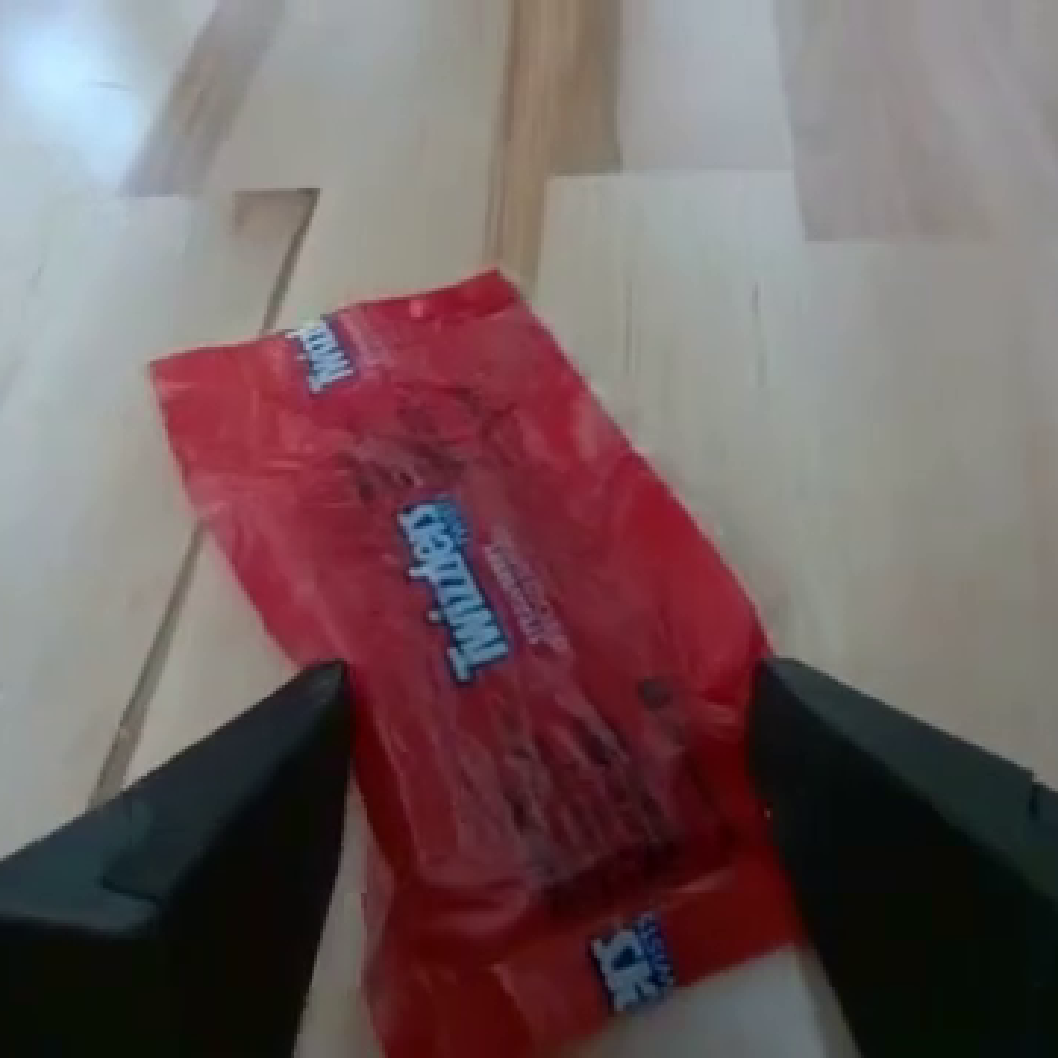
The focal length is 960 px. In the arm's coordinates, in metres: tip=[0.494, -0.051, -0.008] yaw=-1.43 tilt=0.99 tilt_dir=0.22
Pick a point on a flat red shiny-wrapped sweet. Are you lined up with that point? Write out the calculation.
Flat red shiny-wrapped sweet: at (506, 630)
Going straight down, the gripper lands at: (557, 704)
Gap right in the image ≈ -0.005 m
Gap up in the image ≈ 0.002 m
Image right, in the arm's axes = (cos(yaw), sin(yaw)) = (cos(-1.43), sin(-1.43)) = (0.140, -0.990)
Image up, in the arm's axes = (-sin(yaw), cos(yaw)) = (0.990, 0.140)
Move = gap right × image right + gap up × image up = -0.005 × (0.140, -0.990) + 0.002 × (0.990, 0.140) = (0.001, 0.005) m
New position = tip + move = (0.494, -0.051) + (0.001, 0.005) = (0.495, -0.046) m
Distance to move = √(0.001² + 0.005²) = 0.005 m
Lined up (within 0.02 m)? 0.005 < 0.02, so yes
